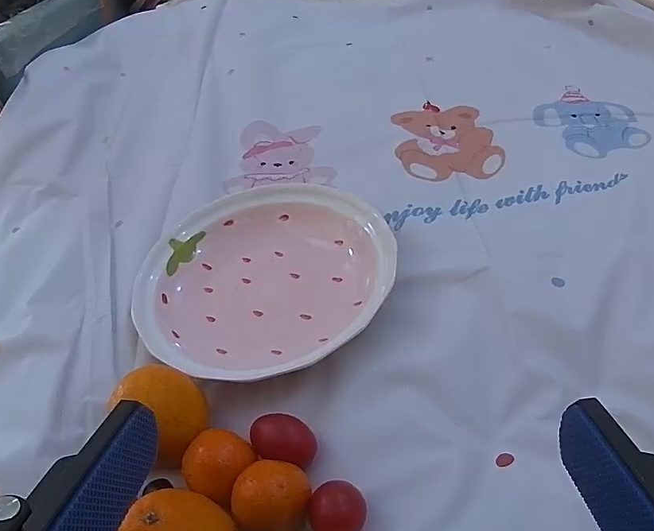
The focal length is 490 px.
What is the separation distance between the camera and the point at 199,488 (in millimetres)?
236

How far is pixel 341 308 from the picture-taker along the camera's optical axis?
34.2cm

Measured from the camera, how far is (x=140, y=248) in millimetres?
413

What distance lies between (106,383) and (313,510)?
6.83 inches

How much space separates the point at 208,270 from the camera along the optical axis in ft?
1.296

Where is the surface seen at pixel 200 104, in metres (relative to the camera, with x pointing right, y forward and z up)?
(-0.160, 0.574, 0.199)

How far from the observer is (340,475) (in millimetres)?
250

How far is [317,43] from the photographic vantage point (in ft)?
2.247

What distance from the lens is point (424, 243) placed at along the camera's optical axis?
0.369 metres

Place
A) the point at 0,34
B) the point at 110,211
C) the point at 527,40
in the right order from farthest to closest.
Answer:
1. the point at 527,40
2. the point at 0,34
3. the point at 110,211

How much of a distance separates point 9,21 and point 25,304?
1.516ft

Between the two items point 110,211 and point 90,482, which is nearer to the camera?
point 90,482

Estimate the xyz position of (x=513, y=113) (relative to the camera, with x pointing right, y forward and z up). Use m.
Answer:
(0.197, 0.479, 0.163)

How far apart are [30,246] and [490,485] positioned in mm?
446

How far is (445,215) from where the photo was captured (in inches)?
15.21

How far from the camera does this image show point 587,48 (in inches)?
23.08

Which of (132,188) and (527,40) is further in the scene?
(527,40)

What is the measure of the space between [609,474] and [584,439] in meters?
0.013

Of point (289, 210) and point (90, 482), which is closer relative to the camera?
point (90, 482)

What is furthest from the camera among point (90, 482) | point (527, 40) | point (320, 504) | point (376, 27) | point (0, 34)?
point (376, 27)

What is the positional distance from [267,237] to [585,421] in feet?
1.128

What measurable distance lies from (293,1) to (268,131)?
1.530ft

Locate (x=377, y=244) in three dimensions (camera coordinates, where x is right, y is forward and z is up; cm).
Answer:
(3.7, 35.9, 1.5)
